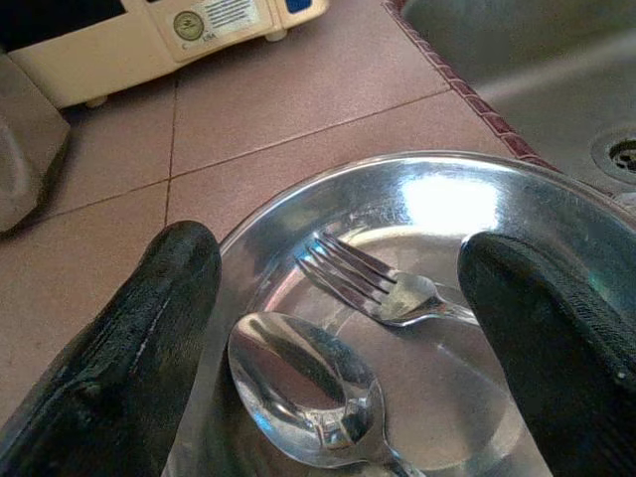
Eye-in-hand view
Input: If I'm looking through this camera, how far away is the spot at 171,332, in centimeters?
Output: 7.1 cm
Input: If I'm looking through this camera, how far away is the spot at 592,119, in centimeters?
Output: 41.6 cm
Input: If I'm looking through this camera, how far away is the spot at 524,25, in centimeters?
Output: 41.2 cm
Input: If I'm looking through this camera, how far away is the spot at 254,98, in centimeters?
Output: 28.8 cm
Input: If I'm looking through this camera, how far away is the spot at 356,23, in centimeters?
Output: 32.2 cm
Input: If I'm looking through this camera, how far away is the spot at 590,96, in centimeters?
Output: 43.2 cm
